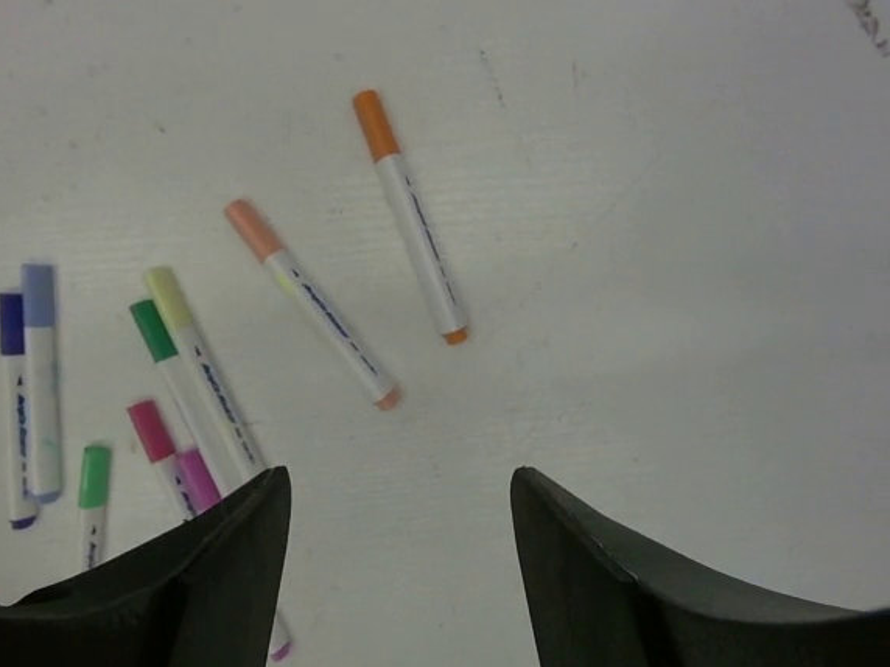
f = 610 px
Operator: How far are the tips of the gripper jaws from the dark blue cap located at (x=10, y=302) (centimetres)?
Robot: Around 24.8 centimetres
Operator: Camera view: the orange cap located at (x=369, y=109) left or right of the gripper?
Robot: Left
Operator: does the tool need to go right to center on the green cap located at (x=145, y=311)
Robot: No
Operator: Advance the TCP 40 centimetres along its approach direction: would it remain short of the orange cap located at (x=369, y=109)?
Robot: No
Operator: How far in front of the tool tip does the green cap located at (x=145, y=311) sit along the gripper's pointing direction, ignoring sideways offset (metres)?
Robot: Around 0.134 metres
